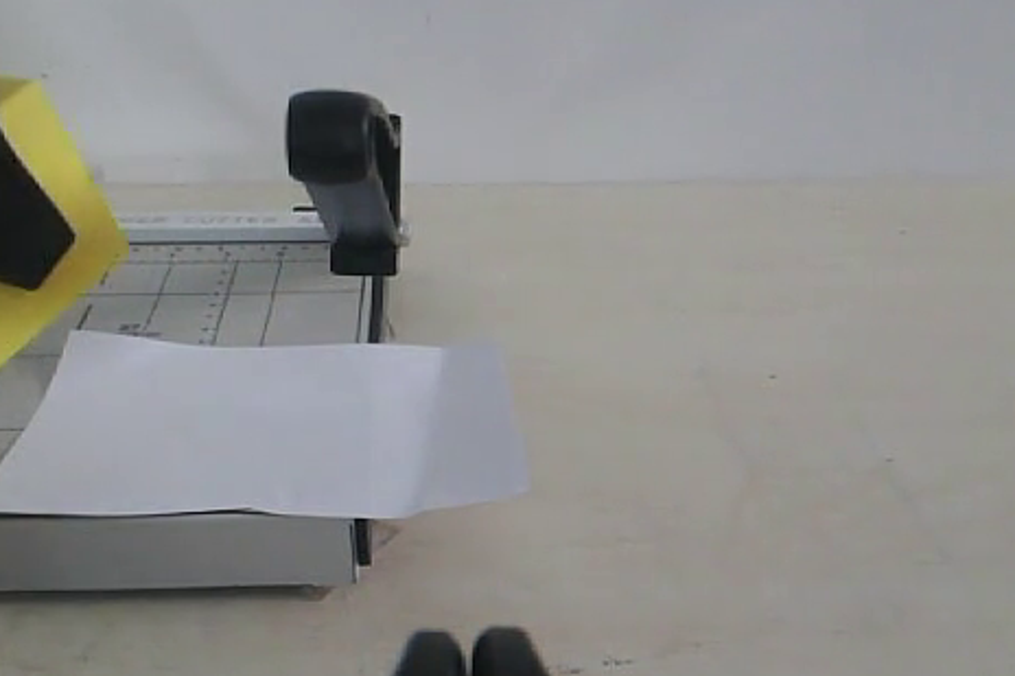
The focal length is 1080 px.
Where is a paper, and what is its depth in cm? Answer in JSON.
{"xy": [145, 425], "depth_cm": 40.0}
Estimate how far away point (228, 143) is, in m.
0.662
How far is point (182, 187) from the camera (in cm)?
66.8
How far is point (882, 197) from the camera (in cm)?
65.2
